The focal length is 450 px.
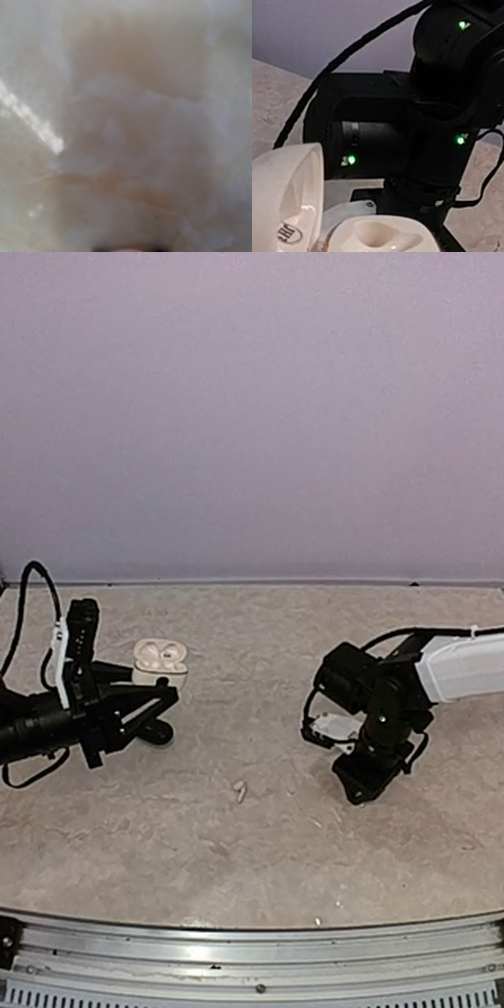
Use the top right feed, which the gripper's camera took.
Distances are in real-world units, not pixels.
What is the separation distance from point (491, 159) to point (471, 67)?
1.481ft

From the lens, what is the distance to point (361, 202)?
1.225 ft

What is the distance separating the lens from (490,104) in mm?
288

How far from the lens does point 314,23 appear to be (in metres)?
0.876

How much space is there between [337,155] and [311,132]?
1.06 inches

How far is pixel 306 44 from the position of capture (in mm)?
902

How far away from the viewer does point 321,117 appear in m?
0.285

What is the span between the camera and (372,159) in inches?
11.56

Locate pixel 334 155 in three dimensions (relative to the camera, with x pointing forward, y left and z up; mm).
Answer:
(282, 27, -18)

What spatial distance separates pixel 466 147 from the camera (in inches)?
12.47

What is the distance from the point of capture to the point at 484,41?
0.269 m

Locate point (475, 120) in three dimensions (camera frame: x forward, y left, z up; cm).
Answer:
(29.2, -6.4, 0.3)

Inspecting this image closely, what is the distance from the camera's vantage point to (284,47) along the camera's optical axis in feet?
3.042

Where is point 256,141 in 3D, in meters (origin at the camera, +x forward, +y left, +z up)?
(0.622, 0.171, -0.023)
